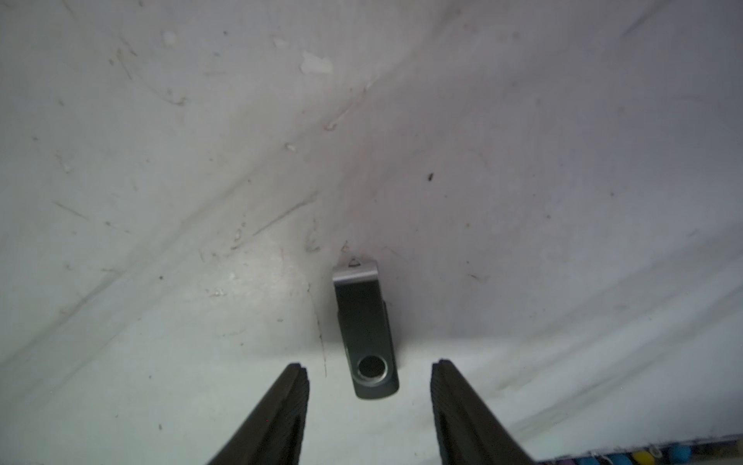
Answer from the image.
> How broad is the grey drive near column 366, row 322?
0.019 meters.
